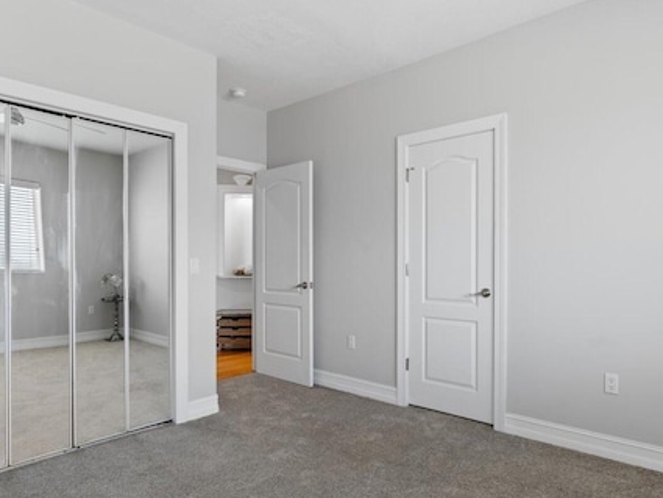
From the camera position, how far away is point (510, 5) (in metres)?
2.87

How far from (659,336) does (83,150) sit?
3625 mm

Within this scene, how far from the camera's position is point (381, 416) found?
3506 mm

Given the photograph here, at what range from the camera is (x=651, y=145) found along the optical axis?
2.55 m

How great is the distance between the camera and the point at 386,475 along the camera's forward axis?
8.29 ft

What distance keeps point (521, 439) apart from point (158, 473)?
2.24m

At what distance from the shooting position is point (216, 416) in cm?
360

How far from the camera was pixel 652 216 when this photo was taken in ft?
8.30

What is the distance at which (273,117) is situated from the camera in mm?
4966

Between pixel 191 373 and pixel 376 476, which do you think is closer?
pixel 376 476

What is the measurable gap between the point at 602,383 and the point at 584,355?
191 millimetres

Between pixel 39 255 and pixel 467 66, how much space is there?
3071 millimetres

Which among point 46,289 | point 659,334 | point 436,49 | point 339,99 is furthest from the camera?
point 339,99

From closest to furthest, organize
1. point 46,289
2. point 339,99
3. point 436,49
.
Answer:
point 46,289 → point 436,49 → point 339,99

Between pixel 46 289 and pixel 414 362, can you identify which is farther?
pixel 414 362

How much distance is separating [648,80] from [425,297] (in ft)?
6.63

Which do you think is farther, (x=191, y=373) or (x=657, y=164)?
(x=191, y=373)

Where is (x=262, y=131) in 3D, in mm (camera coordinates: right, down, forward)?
(-696, -1217, 5023)

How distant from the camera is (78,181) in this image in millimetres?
3071

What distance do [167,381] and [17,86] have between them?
2.06 meters

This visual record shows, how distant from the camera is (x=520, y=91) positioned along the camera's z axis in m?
3.11

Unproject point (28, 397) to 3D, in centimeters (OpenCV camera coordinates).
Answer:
(-174, 87, 286)

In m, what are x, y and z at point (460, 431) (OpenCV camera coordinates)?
(0.90, 1.26, 3.13)
